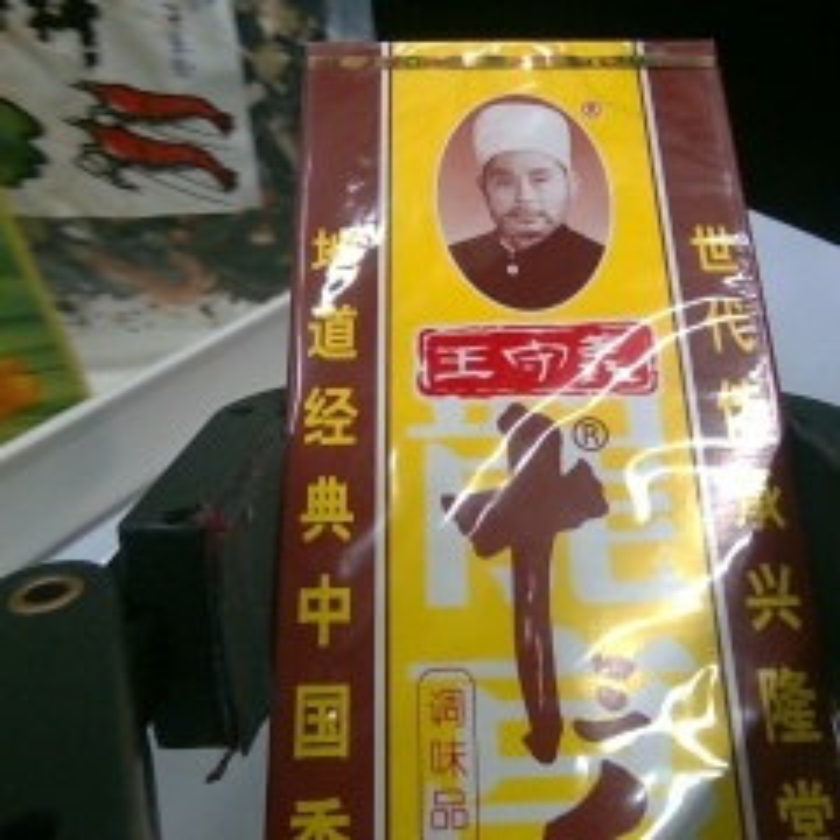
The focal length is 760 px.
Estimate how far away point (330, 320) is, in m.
0.085
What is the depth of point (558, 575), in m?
0.075
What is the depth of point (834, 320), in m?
0.350
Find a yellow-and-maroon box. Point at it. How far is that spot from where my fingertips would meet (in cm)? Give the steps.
Where the fingertips would meet: pixel (527, 471), depth ≈ 11.4 cm
Yellow-and-maroon box: pixel (551, 652), depth ≈ 7.3 cm
Forward = object depth - fingertip depth = 7.3 - 11.4 = -4.1 cm
Right of the fingertips ≈ -0.1 cm
Down from the fingertips ≈ 1.5 cm
Distance = sqrt(forward^2 + right^2 + down^2) = sqrt((-4.1)^2 + (-0.1)^2 + 1.5^2) = 4.4 cm
